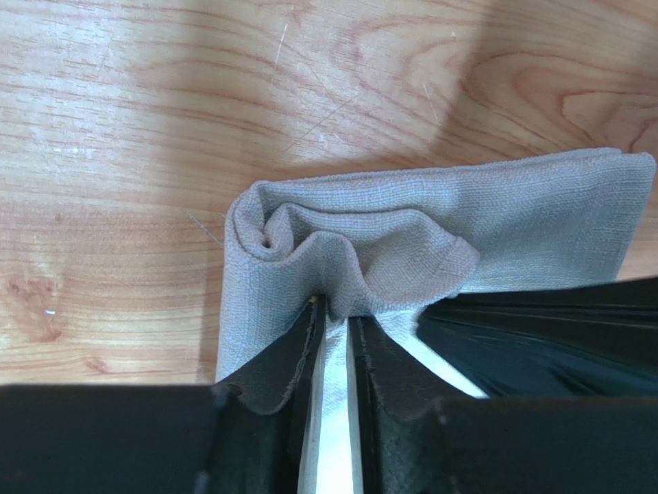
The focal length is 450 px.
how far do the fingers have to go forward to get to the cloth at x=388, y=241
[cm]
1.3

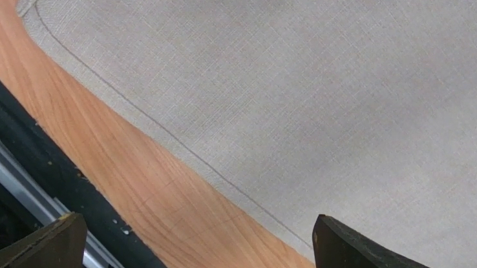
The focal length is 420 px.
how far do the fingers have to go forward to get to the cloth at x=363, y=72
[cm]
12.4

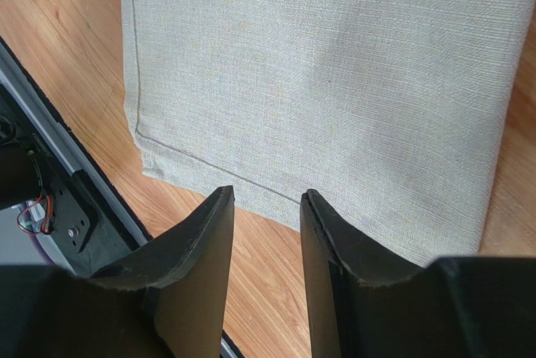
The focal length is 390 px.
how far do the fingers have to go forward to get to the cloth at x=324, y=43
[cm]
8.7

